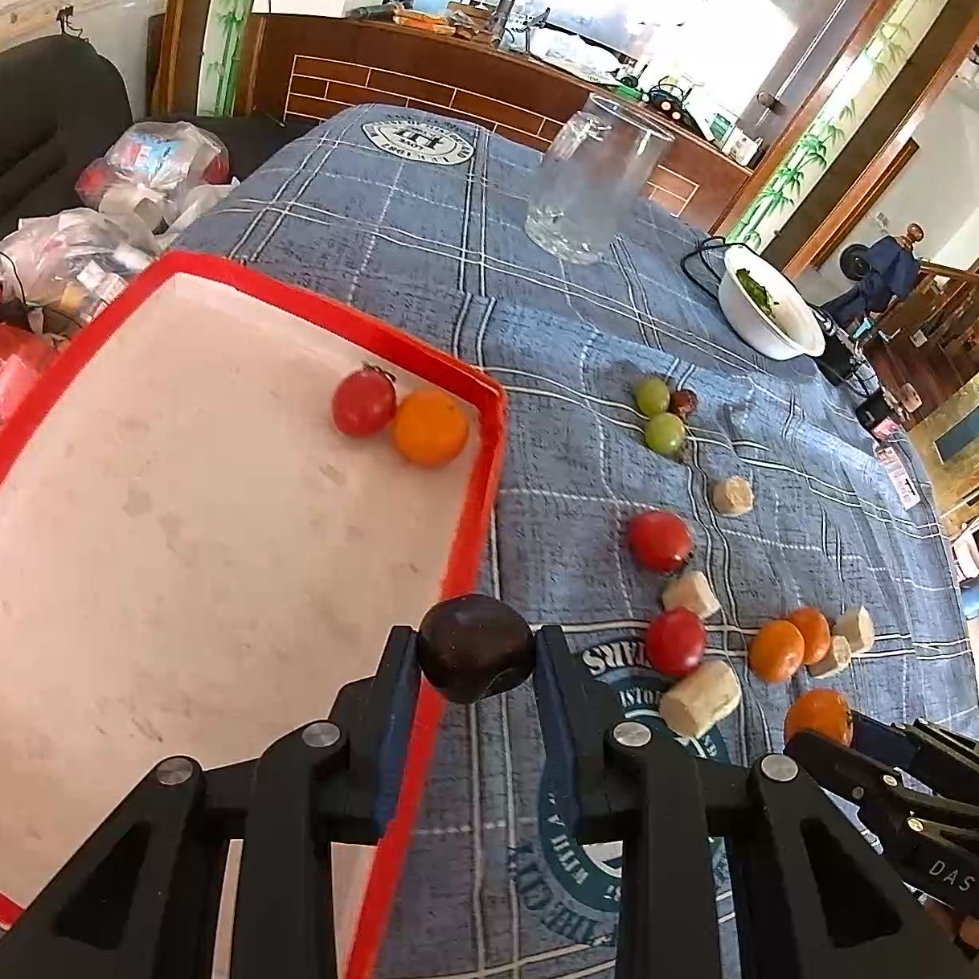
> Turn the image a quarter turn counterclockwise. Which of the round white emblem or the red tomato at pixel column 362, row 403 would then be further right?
the red tomato
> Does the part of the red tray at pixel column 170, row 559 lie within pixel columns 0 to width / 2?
yes
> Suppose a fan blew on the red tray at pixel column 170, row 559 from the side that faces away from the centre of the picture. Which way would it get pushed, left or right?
right
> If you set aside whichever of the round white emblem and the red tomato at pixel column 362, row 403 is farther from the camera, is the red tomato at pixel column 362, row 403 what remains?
yes
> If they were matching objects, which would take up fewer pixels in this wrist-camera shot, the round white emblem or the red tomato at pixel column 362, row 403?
the round white emblem
